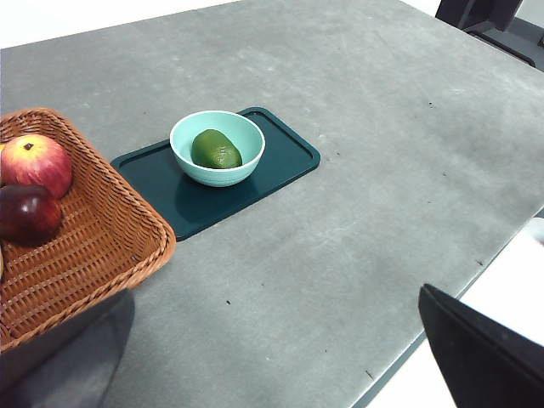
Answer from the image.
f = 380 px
Prompt: If grasping right here misses the red-orange fruit near (36, 164), was the gripper too far to the left or right in the camera view?
Response: Right.

Prompt: Which direction, right or left, would a camera pan that heads away from the wicker basket near (94, 256)?
Response: Right.

Prompt: Sideways bump of the dark maroon fruit near (27, 213) with the gripper: leading edge is right or left, camera view?
Response: Left.

